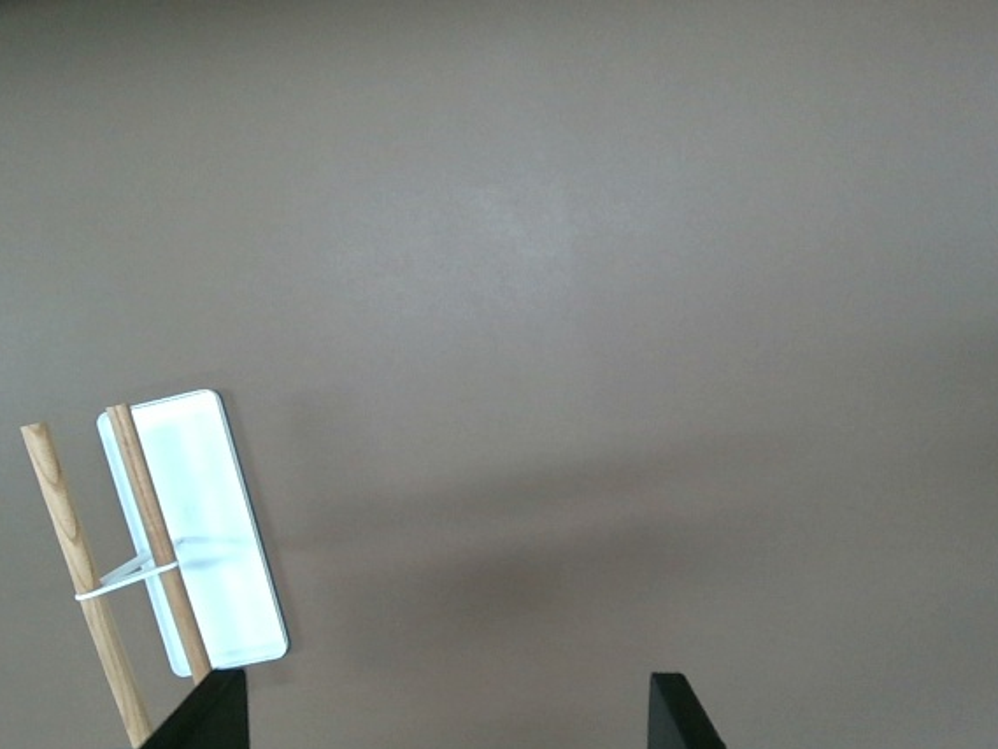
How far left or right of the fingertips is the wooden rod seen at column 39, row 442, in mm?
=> 288 millimetres to the left
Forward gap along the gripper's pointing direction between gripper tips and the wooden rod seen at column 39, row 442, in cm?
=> 27.9 centimetres
